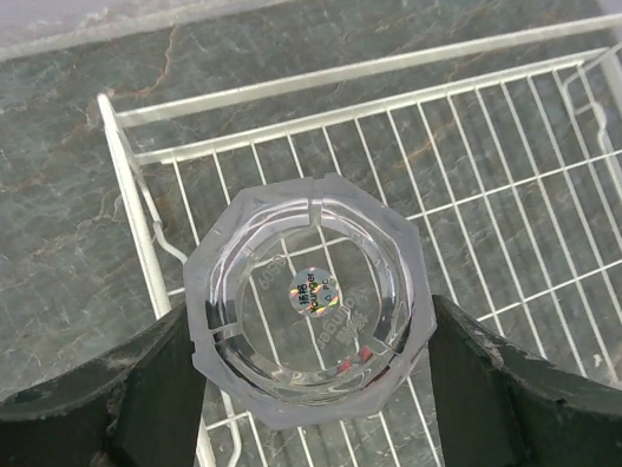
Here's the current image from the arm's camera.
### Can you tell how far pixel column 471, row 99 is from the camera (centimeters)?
41.3 centimeters

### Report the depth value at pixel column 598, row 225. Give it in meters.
0.411 meters

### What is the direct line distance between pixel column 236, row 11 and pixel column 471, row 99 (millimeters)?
217 millimeters

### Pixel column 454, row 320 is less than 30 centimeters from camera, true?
Yep

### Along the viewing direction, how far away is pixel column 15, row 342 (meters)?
0.301 meters

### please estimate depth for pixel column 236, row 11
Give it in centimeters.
38.3 centimeters

